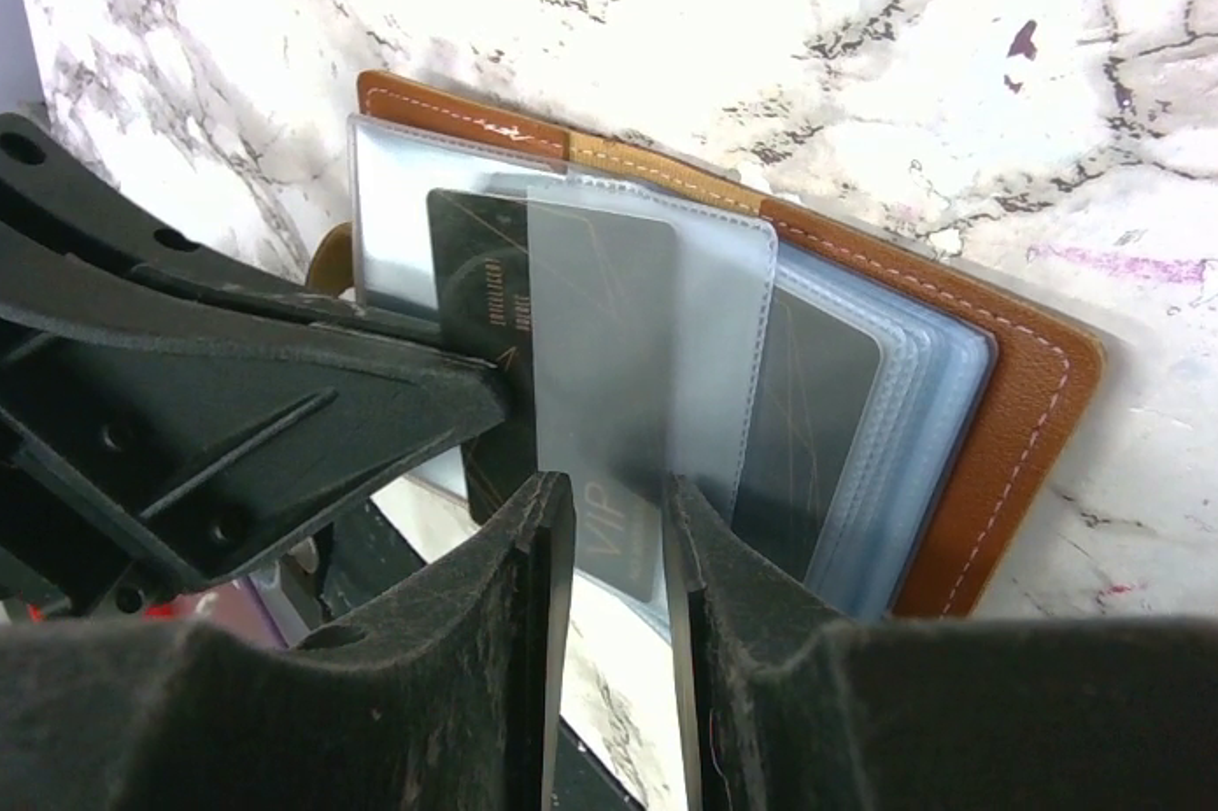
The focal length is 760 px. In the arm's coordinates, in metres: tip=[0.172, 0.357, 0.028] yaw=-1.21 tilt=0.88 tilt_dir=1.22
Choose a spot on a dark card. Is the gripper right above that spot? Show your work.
Dark card: pixel (822, 356)
Spot straight below the gripper: (648, 476)
Offset right in the image ≈ 0.037 m
Offset up in the image ≈ 0.033 m
Image right, in the arm's axes = (cos(yaw), sin(yaw)) = (cos(-1.21), sin(-1.21)) = (0.353, -0.936)
Image up, in the arm's axes = (-sin(yaw), cos(yaw)) = (0.936, 0.353)
Move = offset right × image right + offset up × image up = 0.037 × (0.353, -0.936) + 0.033 × (0.936, 0.353) = (0.044, -0.023) m
New position = tip + move = (0.172, 0.357) + (0.044, -0.023) = (0.216, 0.334) m
Distance to move = √(0.044² + (-0.023)²) = 0.050 m
Lined up (within 0.02 m)? 0.050 ≥ 0.02, so no
